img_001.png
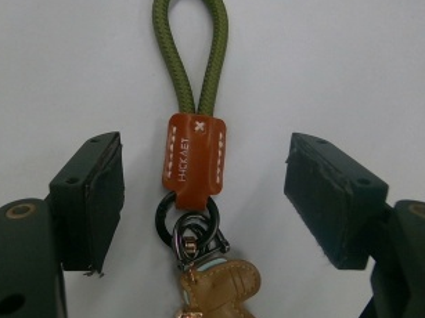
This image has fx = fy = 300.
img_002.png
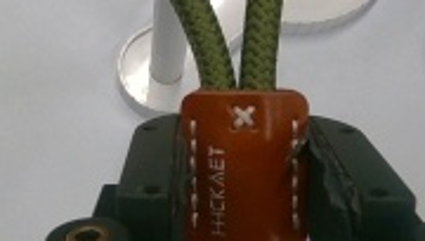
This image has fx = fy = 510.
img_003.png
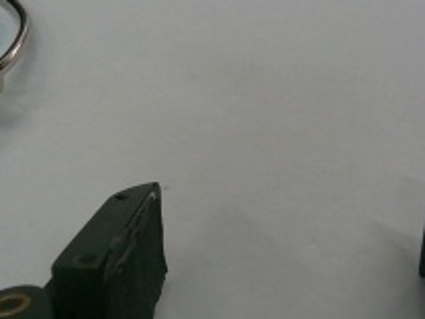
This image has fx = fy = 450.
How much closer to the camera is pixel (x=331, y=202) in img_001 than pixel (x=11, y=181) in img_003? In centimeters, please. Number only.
4.7

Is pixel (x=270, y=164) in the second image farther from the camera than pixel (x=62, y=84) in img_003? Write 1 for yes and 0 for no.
0

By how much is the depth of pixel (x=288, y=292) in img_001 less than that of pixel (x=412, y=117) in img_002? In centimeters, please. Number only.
19.6

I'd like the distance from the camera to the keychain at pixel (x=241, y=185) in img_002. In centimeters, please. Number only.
10.3

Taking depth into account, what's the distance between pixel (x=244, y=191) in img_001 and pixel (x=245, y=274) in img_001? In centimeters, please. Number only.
3.7

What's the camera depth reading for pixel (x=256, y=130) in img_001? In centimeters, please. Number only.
14.5

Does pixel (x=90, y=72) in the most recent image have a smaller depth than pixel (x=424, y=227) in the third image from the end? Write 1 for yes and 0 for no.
0

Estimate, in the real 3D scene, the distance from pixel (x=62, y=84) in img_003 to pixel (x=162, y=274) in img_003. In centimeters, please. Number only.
7.4

